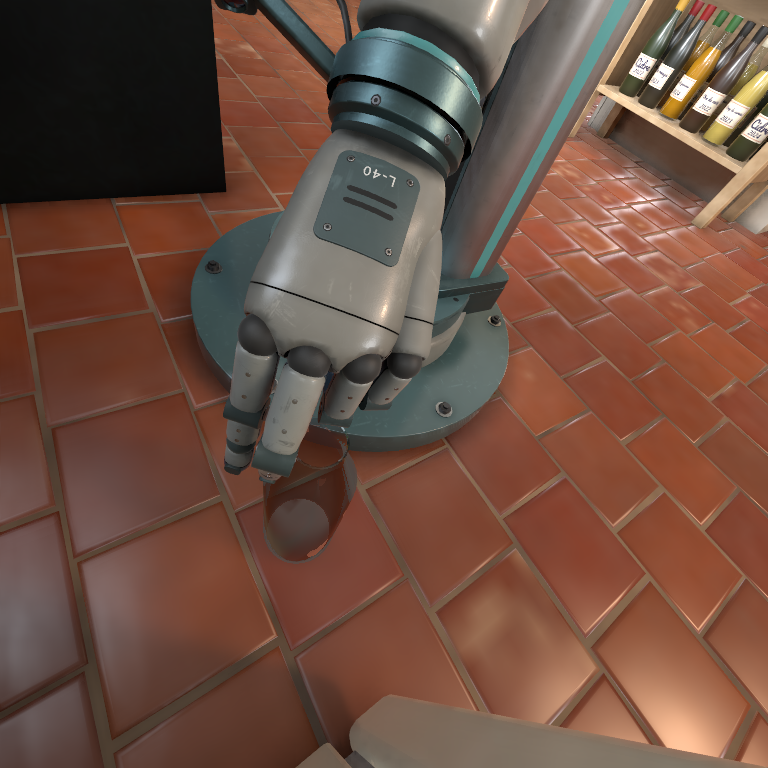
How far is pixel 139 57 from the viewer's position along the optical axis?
589 millimetres

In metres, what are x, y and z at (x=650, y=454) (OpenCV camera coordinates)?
(0.467, 0.124, 0.667)

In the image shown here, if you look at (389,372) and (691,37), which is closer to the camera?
(389,372)

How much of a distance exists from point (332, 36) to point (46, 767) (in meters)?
2.354

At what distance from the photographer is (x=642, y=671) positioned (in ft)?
1.486

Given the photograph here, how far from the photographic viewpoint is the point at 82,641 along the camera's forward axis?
0.349 m

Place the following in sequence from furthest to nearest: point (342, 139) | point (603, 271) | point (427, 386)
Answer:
point (603, 271), point (427, 386), point (342, 139)

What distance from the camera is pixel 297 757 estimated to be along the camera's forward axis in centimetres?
33.9

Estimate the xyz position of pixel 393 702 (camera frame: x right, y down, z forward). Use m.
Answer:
(0.008, 0.254, 0.304)

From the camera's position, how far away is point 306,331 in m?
0.138

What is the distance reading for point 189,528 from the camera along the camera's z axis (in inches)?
16.71

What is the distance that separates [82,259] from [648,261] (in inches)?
54.64

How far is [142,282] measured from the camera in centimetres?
61.6

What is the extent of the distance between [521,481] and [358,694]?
341mm

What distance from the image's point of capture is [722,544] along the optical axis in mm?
591

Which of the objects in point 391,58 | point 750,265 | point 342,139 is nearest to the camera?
point 391,58

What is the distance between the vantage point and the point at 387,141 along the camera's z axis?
151mm

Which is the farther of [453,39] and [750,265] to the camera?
[750,265]

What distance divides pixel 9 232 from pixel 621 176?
1930 mm

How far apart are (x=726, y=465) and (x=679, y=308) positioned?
0.494 meters

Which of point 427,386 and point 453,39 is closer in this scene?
point 453,39

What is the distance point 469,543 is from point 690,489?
0.434 metres

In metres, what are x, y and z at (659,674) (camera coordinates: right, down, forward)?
(0.330, 0.348, 0.456)
